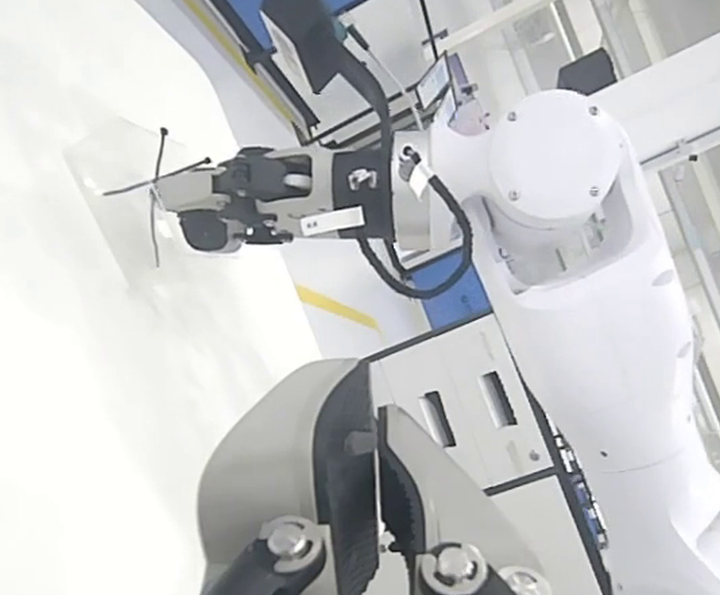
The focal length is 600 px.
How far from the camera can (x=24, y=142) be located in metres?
0.356

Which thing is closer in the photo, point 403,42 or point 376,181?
point 376,181

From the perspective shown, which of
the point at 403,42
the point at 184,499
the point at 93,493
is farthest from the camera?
the point at 403,42

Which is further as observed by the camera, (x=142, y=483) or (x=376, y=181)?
(x=376, y=181)

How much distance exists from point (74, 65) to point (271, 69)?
98.35 inches

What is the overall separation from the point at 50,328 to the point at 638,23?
460.2cm

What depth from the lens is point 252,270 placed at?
1.944 feet

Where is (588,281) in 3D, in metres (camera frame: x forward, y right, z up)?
(0.349, 0.132, 0.005)

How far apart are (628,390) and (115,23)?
1.612ft

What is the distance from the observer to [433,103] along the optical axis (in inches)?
120.17

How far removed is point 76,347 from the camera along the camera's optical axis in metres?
0.318

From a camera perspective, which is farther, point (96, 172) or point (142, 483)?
point (96, 172)

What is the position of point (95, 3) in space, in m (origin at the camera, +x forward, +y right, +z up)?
(0.516, -0.208, 0.222)

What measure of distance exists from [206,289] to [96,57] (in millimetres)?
185

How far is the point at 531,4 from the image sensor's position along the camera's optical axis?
12.999 ft

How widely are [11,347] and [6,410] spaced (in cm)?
3.3

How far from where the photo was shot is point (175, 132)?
56.1 cm

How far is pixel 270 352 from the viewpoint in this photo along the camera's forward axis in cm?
55.0

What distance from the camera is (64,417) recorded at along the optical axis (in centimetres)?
28.7

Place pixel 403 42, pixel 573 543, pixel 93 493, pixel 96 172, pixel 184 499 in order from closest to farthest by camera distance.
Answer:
pixel 93 493 < pixel 184 499 < pixel 96 172 < pixel 573 543 < pixel 403 42

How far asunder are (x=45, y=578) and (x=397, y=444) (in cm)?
20.5

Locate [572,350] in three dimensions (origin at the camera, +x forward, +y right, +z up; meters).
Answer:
(0.357, 0.128, -0.036)

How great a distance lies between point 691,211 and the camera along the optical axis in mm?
4223
